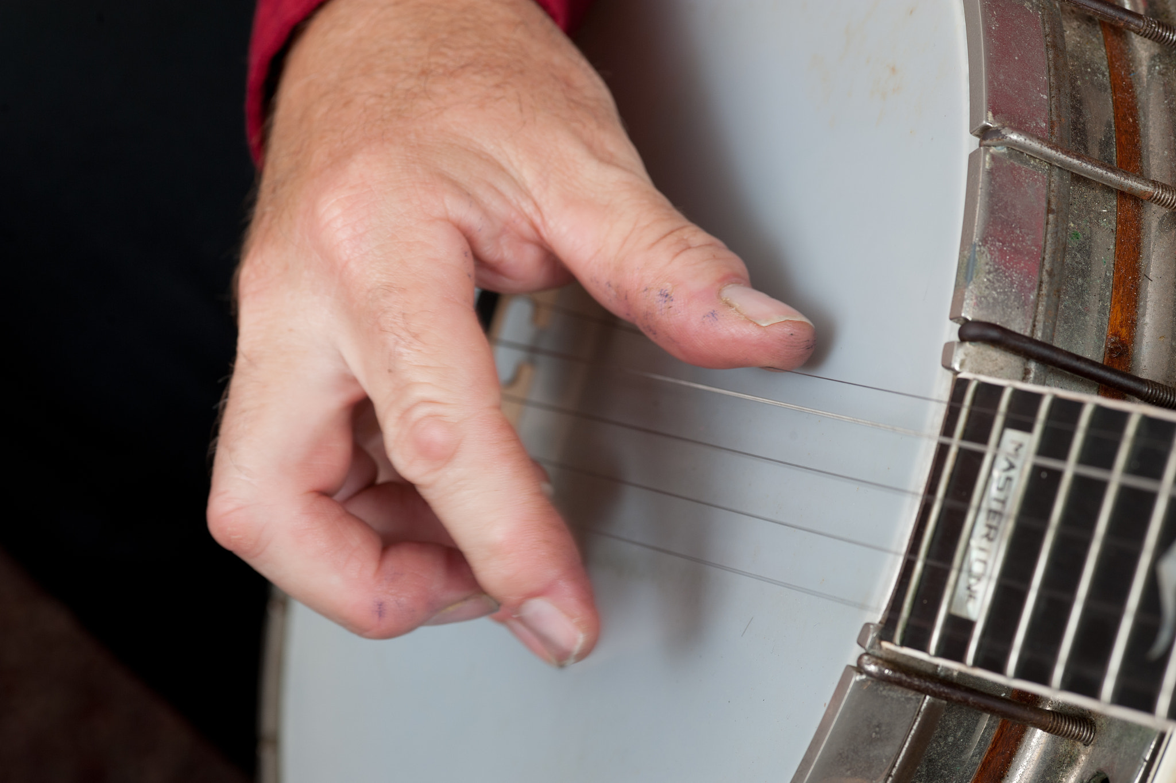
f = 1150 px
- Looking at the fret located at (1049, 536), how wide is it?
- 0.002 m
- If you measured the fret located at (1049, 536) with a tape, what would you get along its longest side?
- 0.053 m
